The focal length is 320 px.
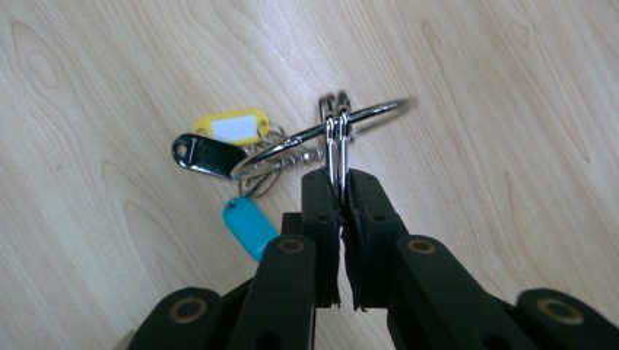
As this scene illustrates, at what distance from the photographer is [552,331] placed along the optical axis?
5.1cm

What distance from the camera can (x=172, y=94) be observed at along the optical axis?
194 mm

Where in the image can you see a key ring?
(321, 131)

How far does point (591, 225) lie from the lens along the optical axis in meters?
0.222

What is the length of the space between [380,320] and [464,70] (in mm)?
176

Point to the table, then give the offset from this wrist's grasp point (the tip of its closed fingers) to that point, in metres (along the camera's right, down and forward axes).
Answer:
[473, 110], offset (0.102, -0.050, 0.100)

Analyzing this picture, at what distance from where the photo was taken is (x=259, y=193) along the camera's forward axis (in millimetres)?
200

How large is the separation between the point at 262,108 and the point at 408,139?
9.7 cm

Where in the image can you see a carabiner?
(302,137)

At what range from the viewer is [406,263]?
0.065 m

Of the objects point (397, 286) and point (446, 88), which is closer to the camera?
point (397, 286)

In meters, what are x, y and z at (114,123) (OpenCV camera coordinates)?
(-0.118, -0.031, 0.191)

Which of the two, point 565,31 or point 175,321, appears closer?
point 175,321

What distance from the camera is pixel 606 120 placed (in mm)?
221

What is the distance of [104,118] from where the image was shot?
0.626 ft

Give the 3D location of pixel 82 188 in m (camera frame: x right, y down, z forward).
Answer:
(-0.137, 0.009, 0.190)

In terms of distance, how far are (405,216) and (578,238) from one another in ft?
0.419

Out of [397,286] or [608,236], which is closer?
[397,286]

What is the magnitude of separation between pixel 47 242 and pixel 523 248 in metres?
0.306

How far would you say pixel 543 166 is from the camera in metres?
0.218
